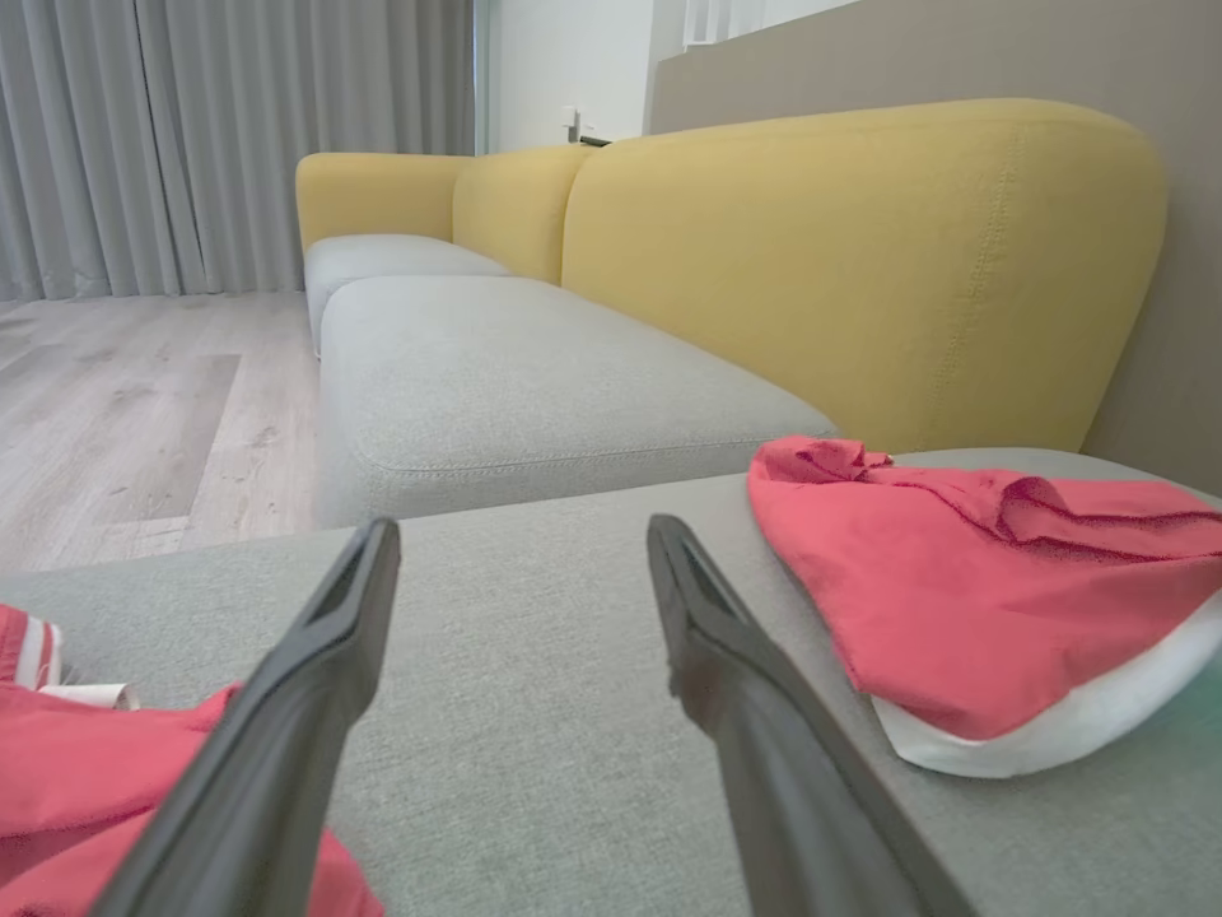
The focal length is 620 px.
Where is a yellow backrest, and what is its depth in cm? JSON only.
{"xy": [901, 252], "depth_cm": 66.5}
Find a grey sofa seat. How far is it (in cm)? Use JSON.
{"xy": [511, 396], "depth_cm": 63.4}
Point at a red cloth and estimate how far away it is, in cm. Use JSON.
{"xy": [997, 581], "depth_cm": 23.8}
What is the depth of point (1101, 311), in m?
0.647
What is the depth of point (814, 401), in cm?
79.3
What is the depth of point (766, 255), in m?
0.862
